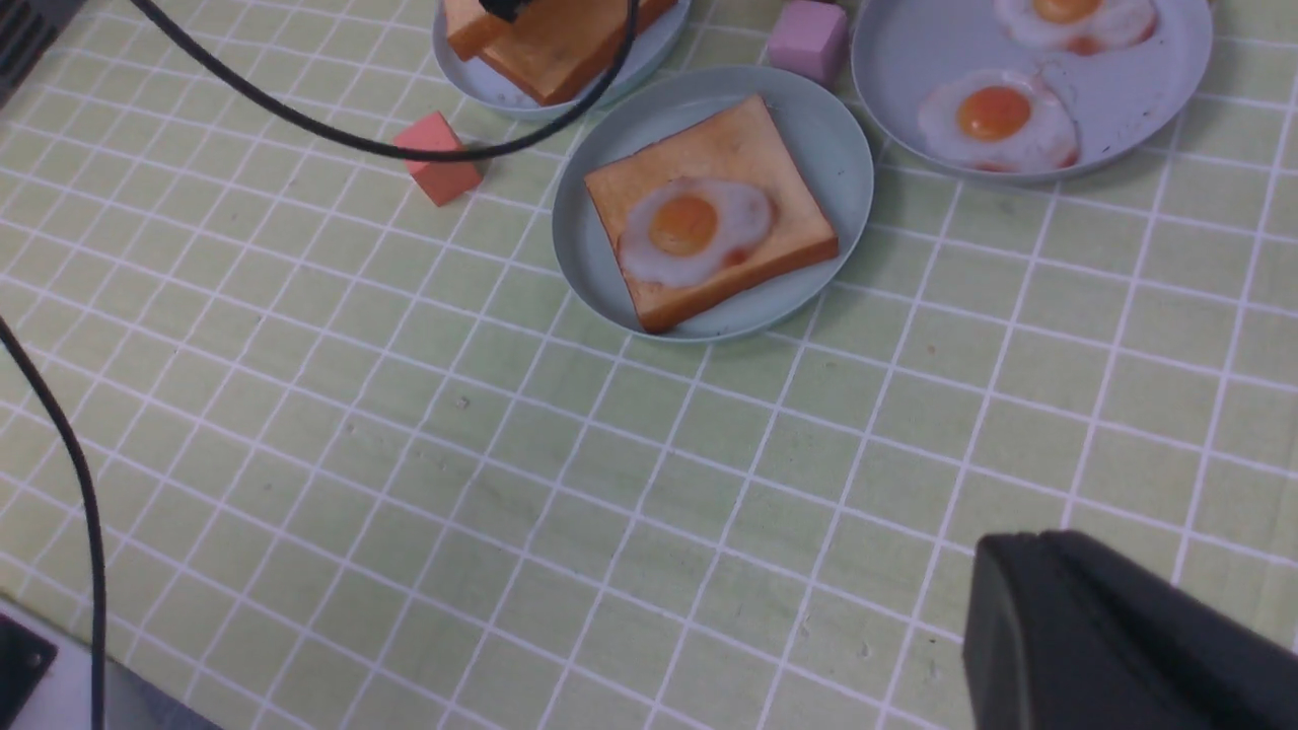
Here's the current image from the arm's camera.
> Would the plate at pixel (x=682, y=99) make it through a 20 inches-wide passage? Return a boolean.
true
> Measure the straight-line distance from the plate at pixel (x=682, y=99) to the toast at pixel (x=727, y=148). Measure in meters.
about 0.059 meters
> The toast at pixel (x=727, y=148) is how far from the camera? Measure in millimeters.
about 533 millimeters
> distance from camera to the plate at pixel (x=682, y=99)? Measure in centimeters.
about 57.0 centimeters
